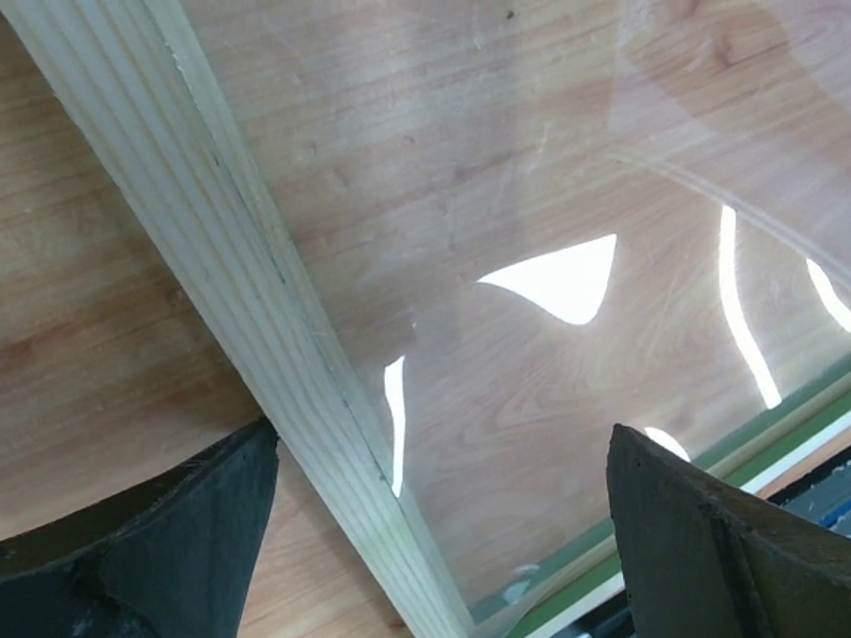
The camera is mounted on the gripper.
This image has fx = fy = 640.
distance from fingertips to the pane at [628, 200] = 3.2 inches
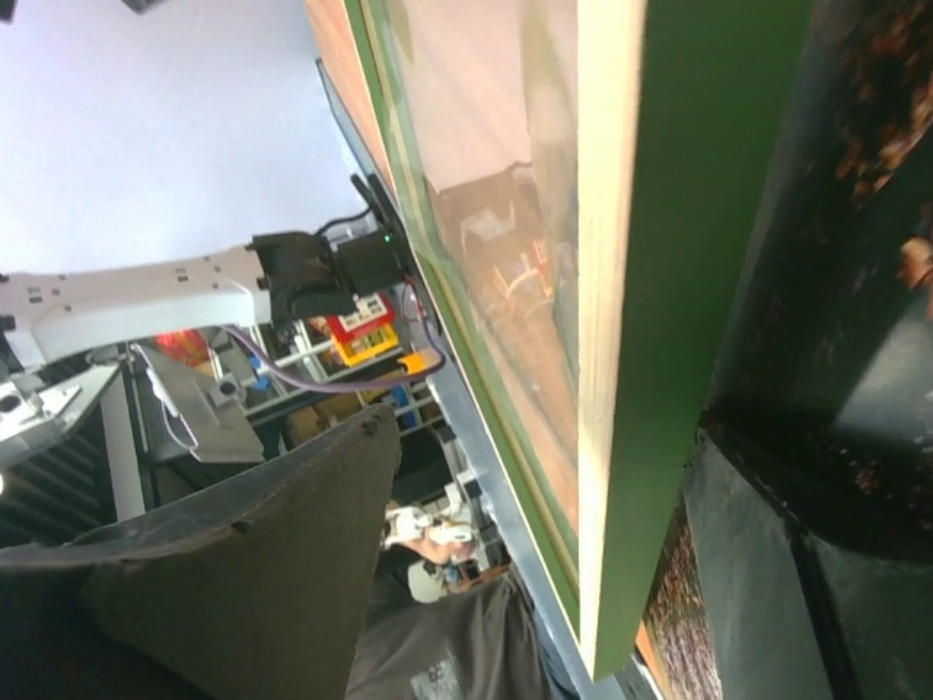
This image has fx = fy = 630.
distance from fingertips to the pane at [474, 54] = 6.2 inches
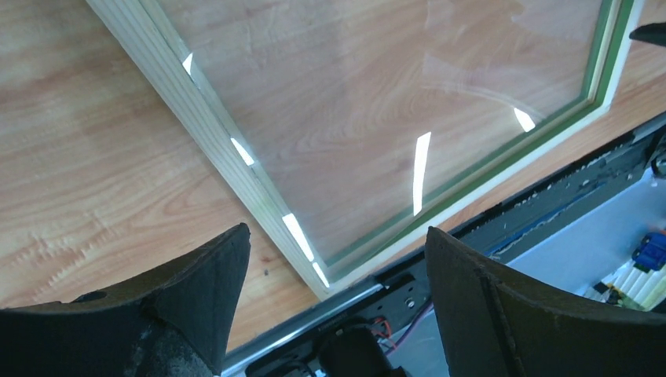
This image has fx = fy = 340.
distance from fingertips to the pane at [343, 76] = 4.0 inches
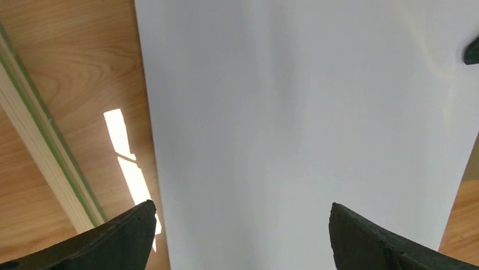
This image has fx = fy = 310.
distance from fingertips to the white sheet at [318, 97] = 6.9 inches
